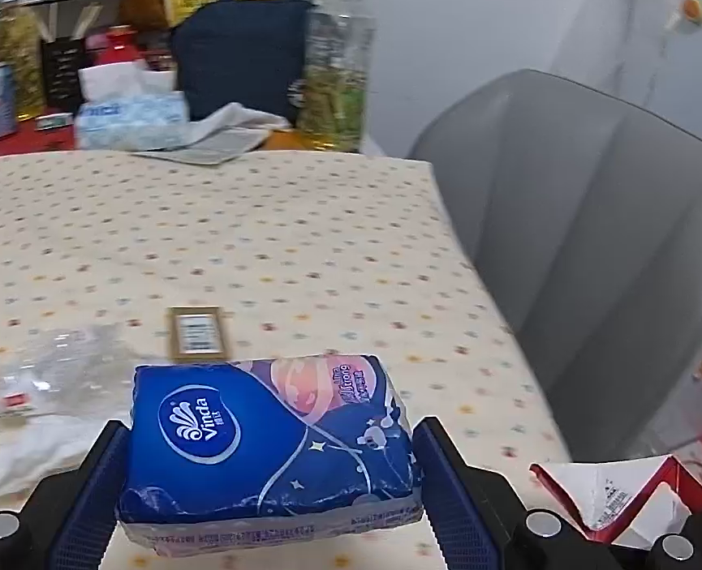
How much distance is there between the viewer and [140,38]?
791mm

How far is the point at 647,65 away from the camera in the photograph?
2.954 ft

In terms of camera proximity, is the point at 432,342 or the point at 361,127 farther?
the point at 361,127

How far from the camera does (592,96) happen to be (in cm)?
61.1

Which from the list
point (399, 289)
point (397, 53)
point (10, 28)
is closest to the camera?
point (399, 289)

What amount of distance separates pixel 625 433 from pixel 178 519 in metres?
0.528

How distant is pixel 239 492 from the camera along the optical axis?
100 mm

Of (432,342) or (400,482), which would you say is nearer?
(400,482)

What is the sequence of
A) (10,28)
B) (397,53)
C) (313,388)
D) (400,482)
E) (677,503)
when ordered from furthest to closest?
(397,53), (10,28), (677,503), (313,388), (400,482)

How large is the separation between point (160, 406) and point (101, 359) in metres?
0.143

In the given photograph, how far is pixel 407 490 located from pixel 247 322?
233 mm

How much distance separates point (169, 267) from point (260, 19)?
0.422 m

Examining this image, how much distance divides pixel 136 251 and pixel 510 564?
37.3cm

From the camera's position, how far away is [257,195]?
1.593 feet

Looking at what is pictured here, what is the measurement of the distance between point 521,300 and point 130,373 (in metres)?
0.562

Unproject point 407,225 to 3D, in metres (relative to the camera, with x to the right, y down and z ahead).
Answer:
(0.055, -0.057, 0.476)

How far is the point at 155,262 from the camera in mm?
365

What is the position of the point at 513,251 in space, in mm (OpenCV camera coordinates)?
(227, -46, 670)

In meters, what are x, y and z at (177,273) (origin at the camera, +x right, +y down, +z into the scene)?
(-0.128, -0.009, 0.354)

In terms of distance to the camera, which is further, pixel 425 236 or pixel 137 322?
pixel 425 236

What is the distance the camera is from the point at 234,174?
20.53 inches

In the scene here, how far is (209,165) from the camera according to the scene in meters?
0.531

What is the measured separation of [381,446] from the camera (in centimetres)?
11.2
